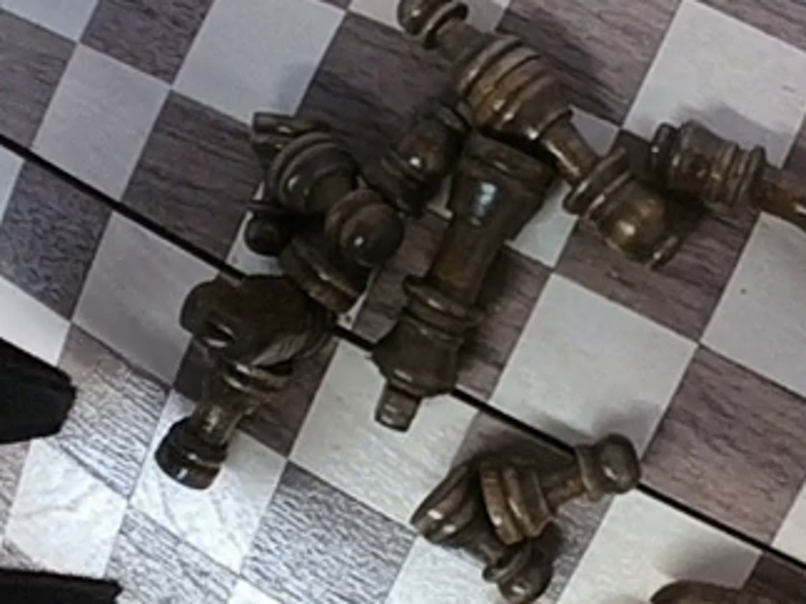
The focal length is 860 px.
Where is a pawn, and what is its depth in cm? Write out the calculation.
Pixel: (525, 497)
Opposite edges: (484, 505), (636, 467)
Span in the image = √((636 − 484)² + (505 − 467)²) = 157 px
Actual span ≈ 2.8 cm
Distance from the camera = focal length × actual span ÷ span in the image = 860 × 2.8 ÷ 157 = 15.3 cm
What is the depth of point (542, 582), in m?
0.15
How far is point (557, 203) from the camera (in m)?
0.16
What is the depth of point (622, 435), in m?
0.15
